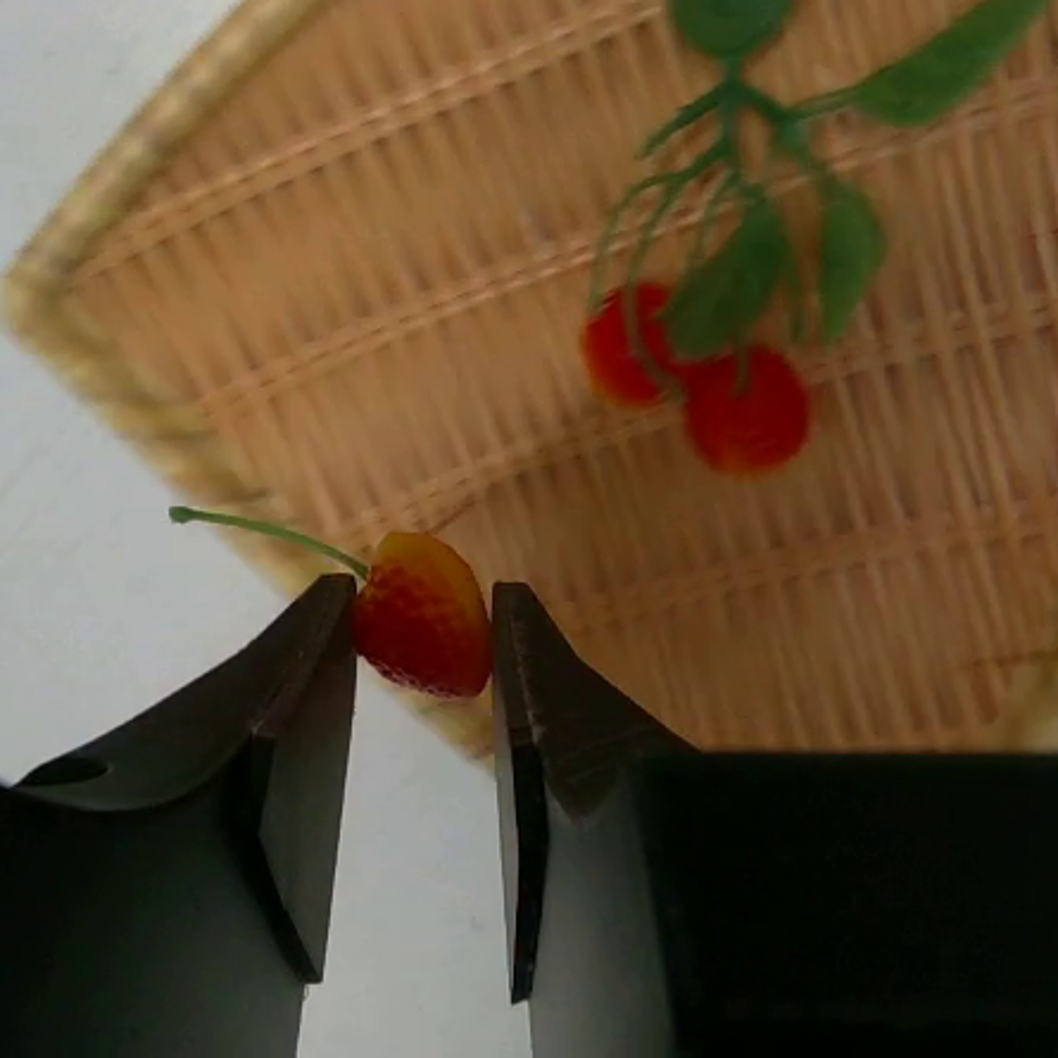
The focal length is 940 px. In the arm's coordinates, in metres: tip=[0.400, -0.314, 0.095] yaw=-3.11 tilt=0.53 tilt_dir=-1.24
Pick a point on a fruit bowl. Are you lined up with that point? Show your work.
Fruit bowl: at (310, 274)
Where the gripper would land: (424, 601)
Error right in the picture ≈ -0.036 m
Error up in the picture ≈ 0.042 m
Picture right, in the arm's axes = (cos(yaw), sin(yaw)) = (cos(-3.11), sin(-3.11)) = (-1.000, -0.032)
Picture up, in the arm's axes = (-sin(yaw), cos(yaw)) = (0.032, -1.000)
Move = error right × picture right + error up × picture up = -0.036 × (-1.000, -0.032) + 0.042 × (0.032, -1.000) = (0.037, -0.041) m
Target = tip + move = (0.400, -0.314) + (0.037, -0.041) = (0.437, -0.355) m
Distance to move = √(0.037² + (-0.041)²) = 0.055 m
Lined up (within 0.02 m)? 0.055 ≥ 0.02, so no
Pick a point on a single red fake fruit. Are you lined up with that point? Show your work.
Single red fake fruit: at (422, 631)
Where the gripper would land: (424, 601)
Error right in the picture ≈ 0.003 m
Error up in the picture ≈ 0.004 m
Picture right, in the arm's axes = (cos(yaw), sin(yaw)) = (cos(-3.11), sin(-3.11)) = (-1.000, -0.032)
Picture up, in the arm's axes = (-sin(yaw), cos(yaw)) = (0.032, -1.000)
Move = error right × picture right + error up × picture up = 0.003 × (-1.000, -0.032) + 0.004 × (0.032, -1.000) = (-0.003, -0.004) m
Target = tip + move = (0.400, -0.314) + (-0.003, -0.004) = (0.397, -0.318) m
Distance to move = √((-0.003)² + (-0.004)²) = 0.005 m
Lined up (within 0.02 m)? 0.005 < 0.02, so yes
